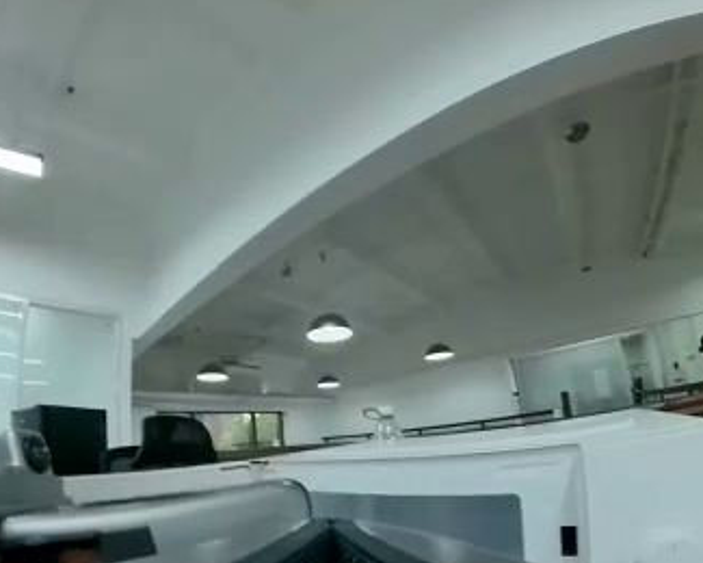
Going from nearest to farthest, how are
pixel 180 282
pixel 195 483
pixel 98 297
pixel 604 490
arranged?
pixel 604 490 < pixel 195 483 < pixel 180 282 < pixel 98 297

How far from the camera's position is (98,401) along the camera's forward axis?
8.257 feet

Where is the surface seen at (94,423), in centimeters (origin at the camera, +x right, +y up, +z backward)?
(-131.8, -64.9, -127.7)

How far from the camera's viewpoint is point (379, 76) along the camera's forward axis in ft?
5.26

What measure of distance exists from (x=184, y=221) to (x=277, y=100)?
4.324ft

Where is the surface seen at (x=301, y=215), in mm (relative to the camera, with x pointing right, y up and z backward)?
(-261, 356, -1768)

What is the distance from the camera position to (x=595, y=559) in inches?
4.72

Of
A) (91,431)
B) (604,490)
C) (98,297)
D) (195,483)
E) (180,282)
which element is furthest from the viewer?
(98,297)

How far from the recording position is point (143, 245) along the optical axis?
133.43 inches

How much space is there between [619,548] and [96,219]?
4198 mm

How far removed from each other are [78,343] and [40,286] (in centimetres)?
67.1

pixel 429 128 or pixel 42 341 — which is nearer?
pixel 429 128

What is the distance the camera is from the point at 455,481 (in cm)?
21.2

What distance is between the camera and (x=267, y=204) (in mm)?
1905

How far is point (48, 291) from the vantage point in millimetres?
2487

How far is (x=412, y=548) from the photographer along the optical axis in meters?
0.07

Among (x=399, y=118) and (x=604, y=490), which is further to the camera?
(x=399, y=118)

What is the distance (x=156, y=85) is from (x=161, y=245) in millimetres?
1505

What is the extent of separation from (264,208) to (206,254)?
0.70 metres

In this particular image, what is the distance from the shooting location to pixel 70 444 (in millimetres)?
1113

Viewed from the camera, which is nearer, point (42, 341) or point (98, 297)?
point (42, 341)

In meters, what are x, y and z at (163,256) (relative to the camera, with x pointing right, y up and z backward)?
(-1.824, 0.308, -2.986)

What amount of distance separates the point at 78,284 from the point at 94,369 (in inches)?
34.08
